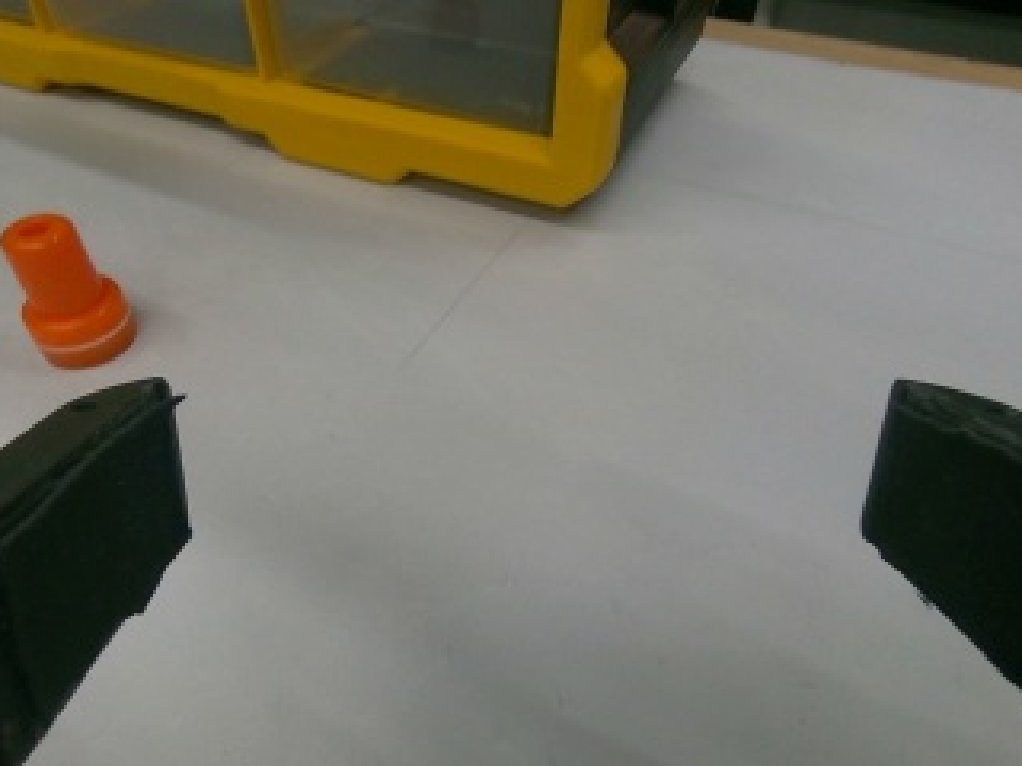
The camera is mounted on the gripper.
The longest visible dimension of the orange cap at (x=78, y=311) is 1.6 inches.
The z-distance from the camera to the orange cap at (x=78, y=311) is 7.2 inches.
